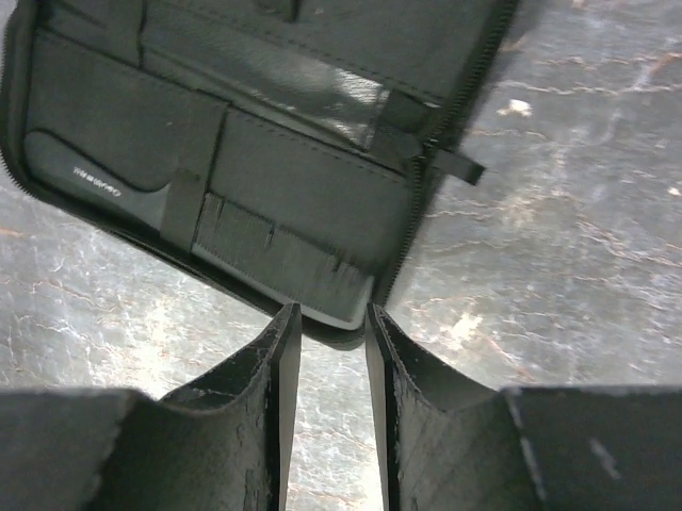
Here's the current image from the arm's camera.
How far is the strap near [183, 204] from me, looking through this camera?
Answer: 8.5 in
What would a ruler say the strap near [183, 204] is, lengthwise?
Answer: 3.0 in
